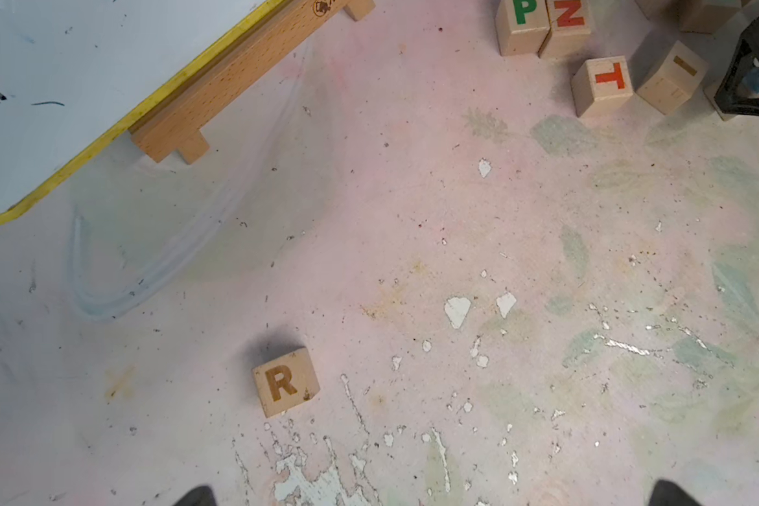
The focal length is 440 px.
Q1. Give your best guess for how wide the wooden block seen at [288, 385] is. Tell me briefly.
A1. Just about 1.4 in.

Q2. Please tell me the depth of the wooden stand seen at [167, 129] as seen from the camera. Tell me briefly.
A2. I'd say 10.0 in.

